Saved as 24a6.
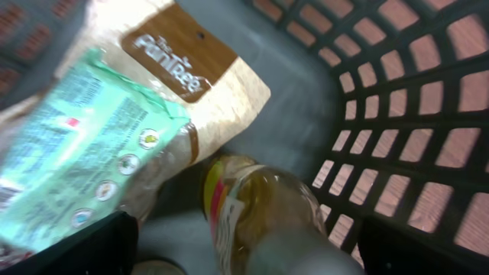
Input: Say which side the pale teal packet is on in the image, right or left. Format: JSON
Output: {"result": "left"}
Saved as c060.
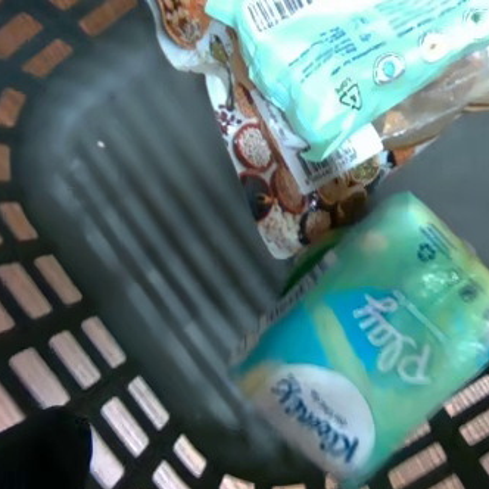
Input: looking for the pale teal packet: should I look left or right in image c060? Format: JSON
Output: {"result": "right"}
